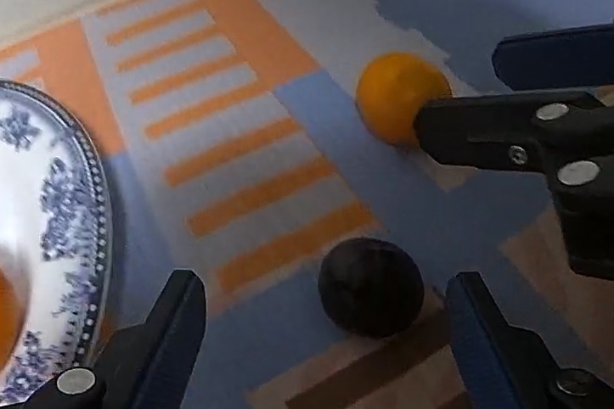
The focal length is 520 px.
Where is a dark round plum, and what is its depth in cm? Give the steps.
Pixel: (370, 286)
Opposite edges: (319, 274), (422, 300)
Size in the image = √((422 - 319)² + (300 - 274)²) = 106 px
Real size ≈ 2.7 cm
Depth = focal length · real size / size in the image = 520 · 2.7 / 106 = 13.2 cm
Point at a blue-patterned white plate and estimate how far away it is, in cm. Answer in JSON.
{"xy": [30, 202], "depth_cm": 15.9}
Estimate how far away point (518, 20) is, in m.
0.237
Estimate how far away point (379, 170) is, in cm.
17.5
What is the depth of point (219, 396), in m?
0.123
